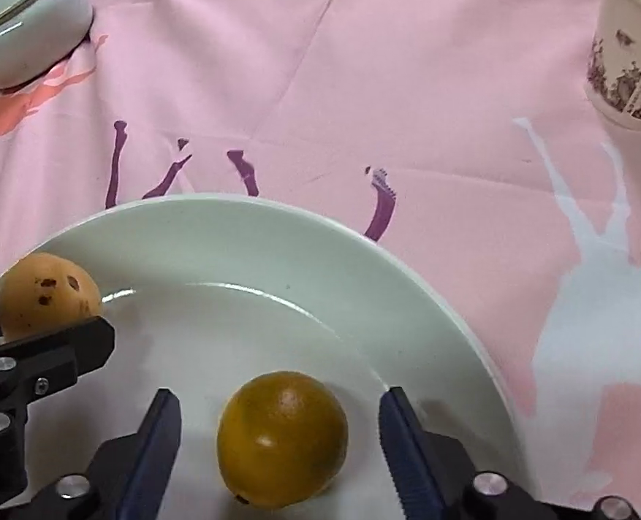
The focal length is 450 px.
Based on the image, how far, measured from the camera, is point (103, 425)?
156 millimetres

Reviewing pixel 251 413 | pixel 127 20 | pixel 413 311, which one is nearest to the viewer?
pixel 251 413

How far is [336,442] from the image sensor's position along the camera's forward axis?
122mm

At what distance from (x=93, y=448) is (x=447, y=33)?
12.21 inches

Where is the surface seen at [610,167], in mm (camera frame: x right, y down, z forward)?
(150, -49, 194)

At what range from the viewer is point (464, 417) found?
125 millimetres

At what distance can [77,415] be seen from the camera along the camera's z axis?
15.9cm

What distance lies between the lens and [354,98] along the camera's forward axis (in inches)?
9.59

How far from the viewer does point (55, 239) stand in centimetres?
17.2

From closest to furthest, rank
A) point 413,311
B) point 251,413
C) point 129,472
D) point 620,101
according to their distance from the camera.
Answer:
point 129,472, point 251,413, point 413,311, point 620,101

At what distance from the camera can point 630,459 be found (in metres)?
0.124

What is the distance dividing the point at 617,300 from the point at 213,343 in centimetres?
16.7

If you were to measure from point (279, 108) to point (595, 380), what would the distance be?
21.0cm

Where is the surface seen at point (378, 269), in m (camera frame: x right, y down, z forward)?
(0.019, 0.003, 0.148)

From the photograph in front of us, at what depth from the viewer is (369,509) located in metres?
0.129

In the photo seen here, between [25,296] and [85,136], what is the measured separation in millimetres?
166

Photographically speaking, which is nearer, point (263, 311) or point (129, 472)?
point (129, 472)

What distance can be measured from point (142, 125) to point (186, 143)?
0.039 meters

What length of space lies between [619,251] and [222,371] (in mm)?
177

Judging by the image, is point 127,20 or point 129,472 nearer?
point 129,472

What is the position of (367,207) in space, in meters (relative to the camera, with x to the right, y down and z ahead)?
(0.021, -0.024, 0.203)

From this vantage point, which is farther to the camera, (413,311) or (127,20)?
(127,20)

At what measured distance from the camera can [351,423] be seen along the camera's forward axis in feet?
0.475
